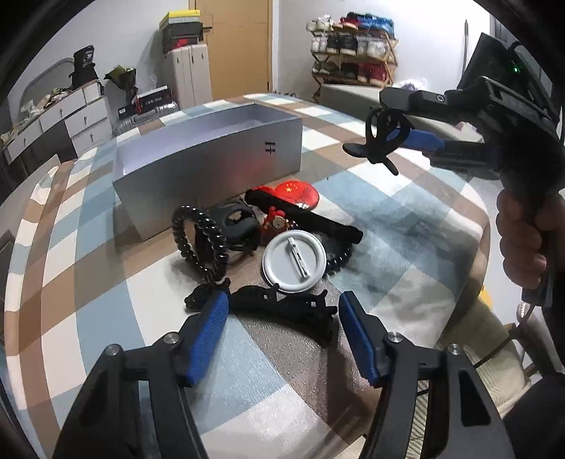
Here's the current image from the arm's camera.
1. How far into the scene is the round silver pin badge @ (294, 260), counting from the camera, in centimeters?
about 14 cm
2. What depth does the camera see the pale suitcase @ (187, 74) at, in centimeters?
about 111 cm
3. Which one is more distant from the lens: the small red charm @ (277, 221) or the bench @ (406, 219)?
the bench
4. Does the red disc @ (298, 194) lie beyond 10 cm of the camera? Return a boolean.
true
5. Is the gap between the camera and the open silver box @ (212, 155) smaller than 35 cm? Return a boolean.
true
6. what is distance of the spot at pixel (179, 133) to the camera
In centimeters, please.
about 21 cm
